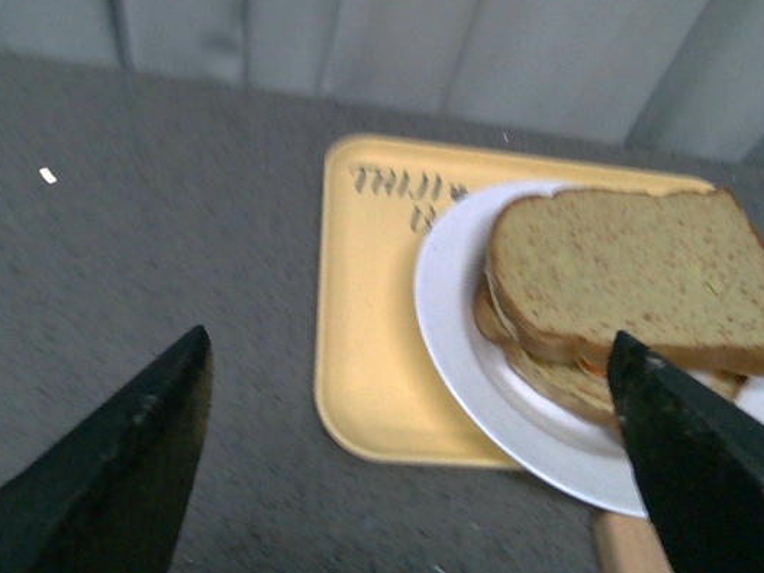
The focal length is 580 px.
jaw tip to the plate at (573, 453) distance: 21.4 centimeters
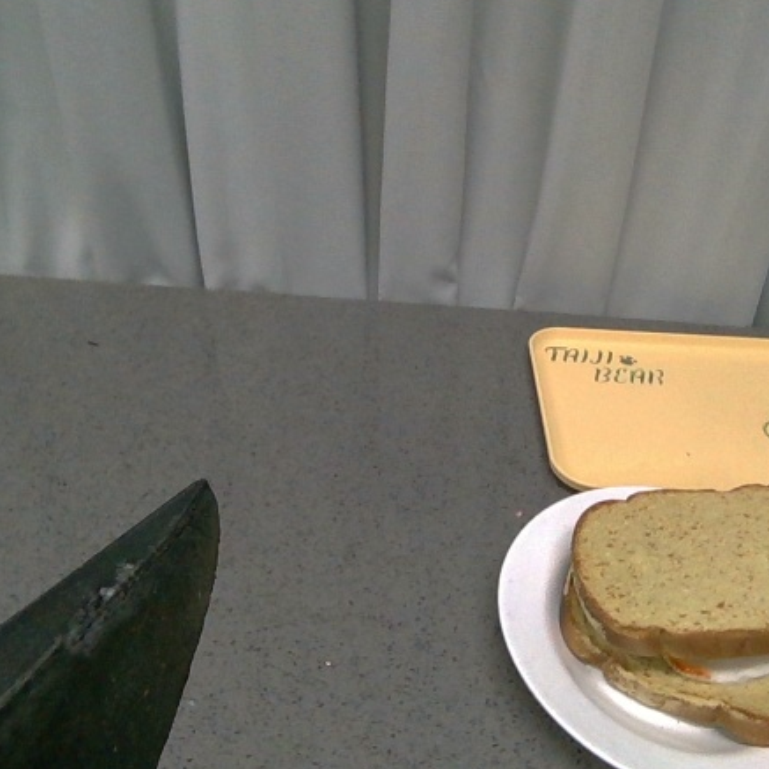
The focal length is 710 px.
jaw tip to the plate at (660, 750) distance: 29.5 centimeters
